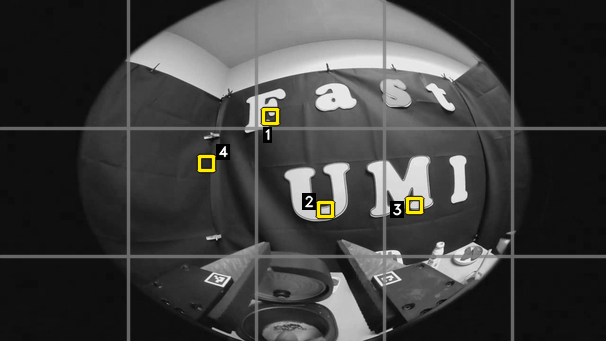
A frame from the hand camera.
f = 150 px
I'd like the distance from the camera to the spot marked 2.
71.9 cm.
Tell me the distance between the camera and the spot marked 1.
88.4 cm.
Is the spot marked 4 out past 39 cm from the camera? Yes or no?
Yes.
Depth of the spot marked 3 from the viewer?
58.4 cm.
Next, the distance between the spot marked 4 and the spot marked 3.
125.0 cm.
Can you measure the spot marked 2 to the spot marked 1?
70.4 cm.
